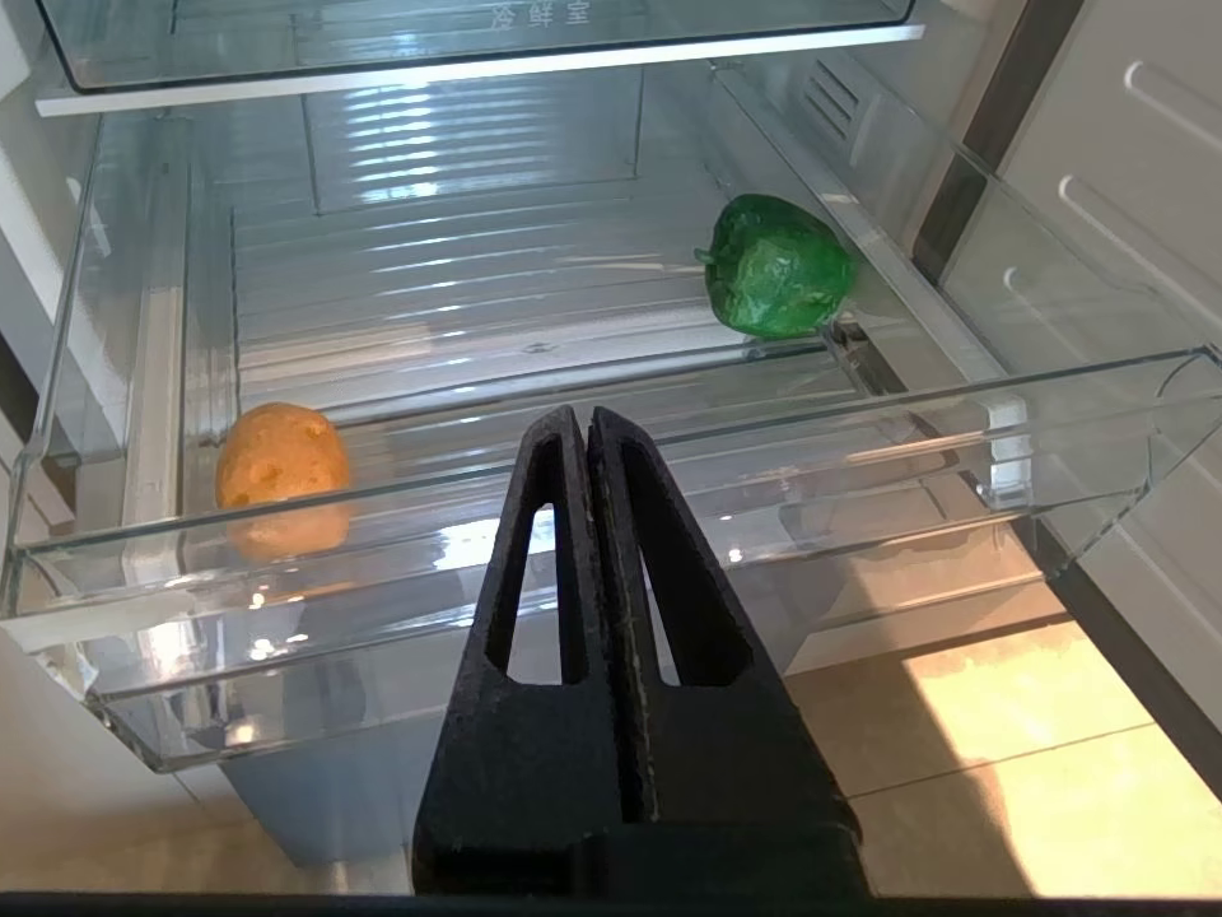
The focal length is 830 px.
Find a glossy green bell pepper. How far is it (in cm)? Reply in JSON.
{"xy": [777, 268], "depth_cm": 45.9}
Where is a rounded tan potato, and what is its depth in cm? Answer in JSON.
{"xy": [280, 461], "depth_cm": 36.2}
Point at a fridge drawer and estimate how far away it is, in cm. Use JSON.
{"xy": [410, 530], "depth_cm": 26.5}
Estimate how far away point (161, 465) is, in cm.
36.6
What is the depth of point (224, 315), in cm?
49.0
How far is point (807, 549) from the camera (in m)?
0.34
